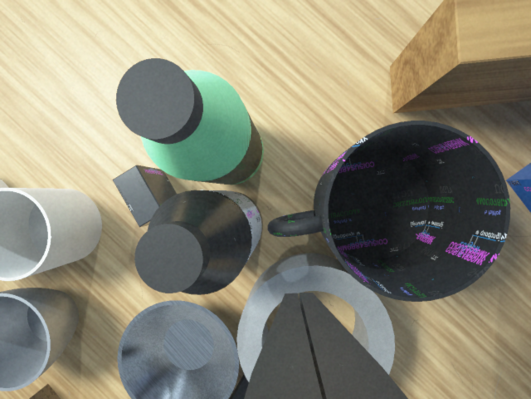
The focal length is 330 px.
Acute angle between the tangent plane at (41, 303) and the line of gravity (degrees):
5
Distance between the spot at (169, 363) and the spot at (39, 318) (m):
0.125
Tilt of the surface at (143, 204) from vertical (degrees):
90
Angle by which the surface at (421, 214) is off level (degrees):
0
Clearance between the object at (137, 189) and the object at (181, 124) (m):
0.031
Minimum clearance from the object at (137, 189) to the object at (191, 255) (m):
0.011
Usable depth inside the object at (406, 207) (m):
0.091
